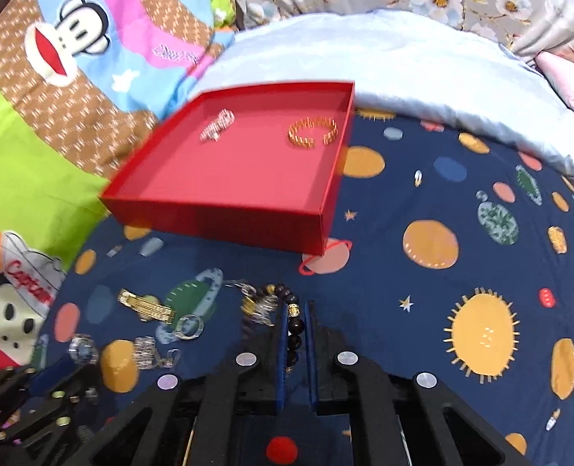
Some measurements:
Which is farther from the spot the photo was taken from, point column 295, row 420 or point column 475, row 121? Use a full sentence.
Between point column 295, row 420 and point column 475, row 121, the more distant from the lens is point column 475, row 121.

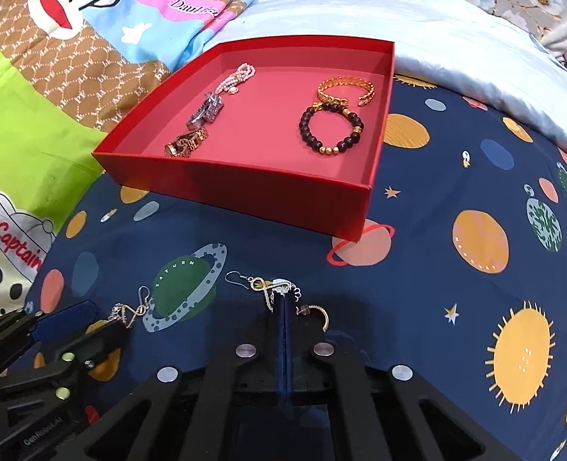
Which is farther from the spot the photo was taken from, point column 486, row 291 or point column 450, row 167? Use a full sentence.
Between point column 486, row 291 and point column 450, row 167, the more distant from the lens is point column 450, row 167.

